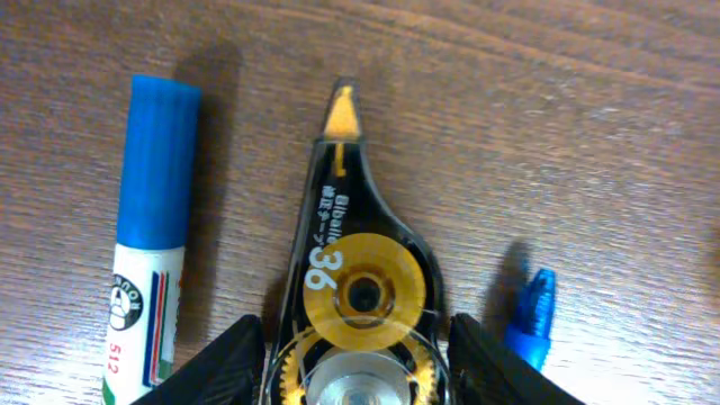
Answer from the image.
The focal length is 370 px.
real length of the blue cap @ column 153, row 215?
It's 0.04m long.
